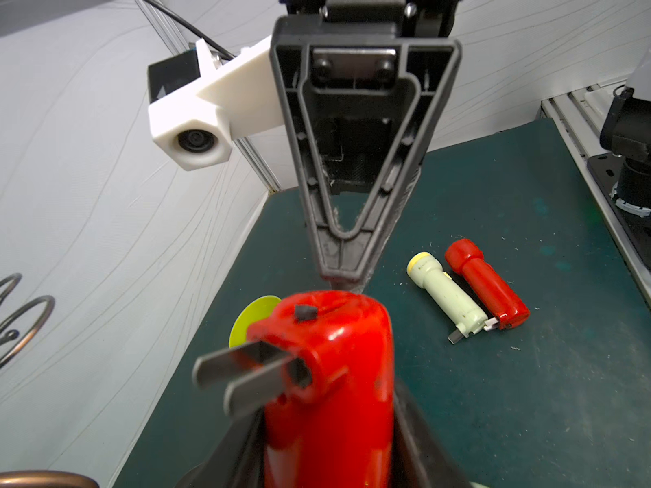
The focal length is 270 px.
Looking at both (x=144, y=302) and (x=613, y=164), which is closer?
(x=613, y=164)

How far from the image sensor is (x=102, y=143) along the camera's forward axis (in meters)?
0.509

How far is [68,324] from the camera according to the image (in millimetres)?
443

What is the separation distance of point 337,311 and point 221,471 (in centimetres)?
4.1

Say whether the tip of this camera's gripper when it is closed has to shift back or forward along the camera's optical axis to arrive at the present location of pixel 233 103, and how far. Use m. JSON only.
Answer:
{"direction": "forward", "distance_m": 0.029}

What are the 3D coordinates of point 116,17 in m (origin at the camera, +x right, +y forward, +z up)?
(-0.434, 0.556, 0.441)

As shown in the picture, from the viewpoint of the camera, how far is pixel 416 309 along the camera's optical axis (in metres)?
0.409

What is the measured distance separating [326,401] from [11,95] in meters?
0.634

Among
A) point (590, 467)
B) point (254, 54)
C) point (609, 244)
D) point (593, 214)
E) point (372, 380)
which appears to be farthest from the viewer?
point (593, 214)

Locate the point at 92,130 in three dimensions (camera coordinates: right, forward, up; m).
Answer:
(-0.426, 0.498, 0.195)

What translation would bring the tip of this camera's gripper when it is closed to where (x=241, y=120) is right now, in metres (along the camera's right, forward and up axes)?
(-0.043, 0.038, 0.105)

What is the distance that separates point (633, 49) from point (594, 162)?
263 mm

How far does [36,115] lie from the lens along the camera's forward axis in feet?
1.415

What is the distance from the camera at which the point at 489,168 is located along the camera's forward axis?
514mm

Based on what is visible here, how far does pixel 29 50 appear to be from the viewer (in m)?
0.431

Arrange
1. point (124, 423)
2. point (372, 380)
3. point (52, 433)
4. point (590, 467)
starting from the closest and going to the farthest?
1. point (372, 380)
2. point (590, 467)
3. point (52, 433)
4. point (124, 423)

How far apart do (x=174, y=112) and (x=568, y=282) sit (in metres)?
0.441

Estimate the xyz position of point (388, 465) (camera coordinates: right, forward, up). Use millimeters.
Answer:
(17, 74, -55)

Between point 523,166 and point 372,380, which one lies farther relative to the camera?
point 523,166

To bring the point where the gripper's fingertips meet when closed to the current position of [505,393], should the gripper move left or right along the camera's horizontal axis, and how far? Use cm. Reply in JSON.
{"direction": "right", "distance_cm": 19.6}

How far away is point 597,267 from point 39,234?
0.781 m

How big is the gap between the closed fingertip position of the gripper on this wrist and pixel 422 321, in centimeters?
33.2

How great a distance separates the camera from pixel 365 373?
68 mm

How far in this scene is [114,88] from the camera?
0.539 meters

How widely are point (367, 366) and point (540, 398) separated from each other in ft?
1.078

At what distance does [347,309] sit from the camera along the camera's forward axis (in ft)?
0.249

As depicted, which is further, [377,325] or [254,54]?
[254,54]
